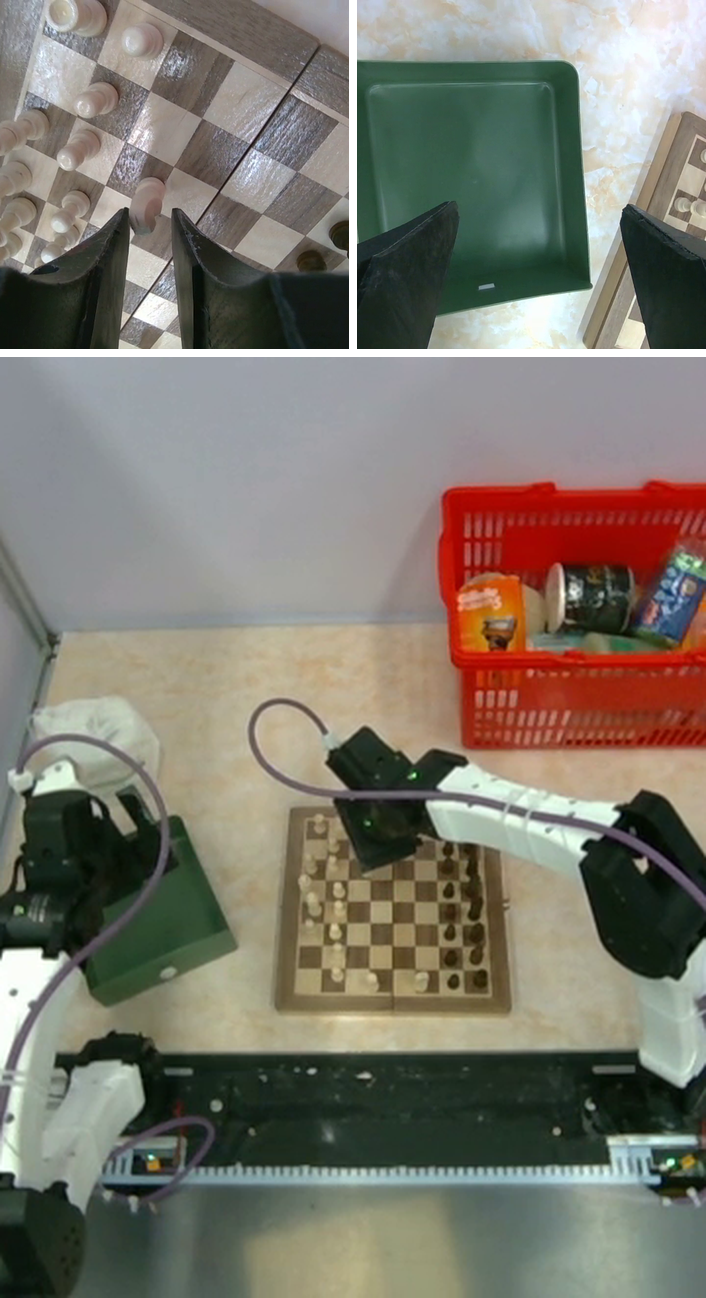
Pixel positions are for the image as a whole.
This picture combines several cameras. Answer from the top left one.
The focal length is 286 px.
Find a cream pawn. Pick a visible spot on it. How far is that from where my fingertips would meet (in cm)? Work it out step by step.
Where the fingertips would meet: pixel (150, 215), depth ≈ 14.9 cm
Cream pawn: pixel (146, 197), depth ≈ 14.0 cm
Ahead = object depth − fingertip depth = 14.0 − 14.9 = -0.9 cm
Right of the fingertips ≈ -0.2 cm
Down from the fingertips ≈ -1.0 cm
Total distance = √(ahead² + right² + down²) = √((-0.9)² + (-0.2)² + (-1.0)²) = 1.4 cm
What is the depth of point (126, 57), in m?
0.14
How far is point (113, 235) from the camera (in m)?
0.10
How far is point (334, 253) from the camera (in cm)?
16.8
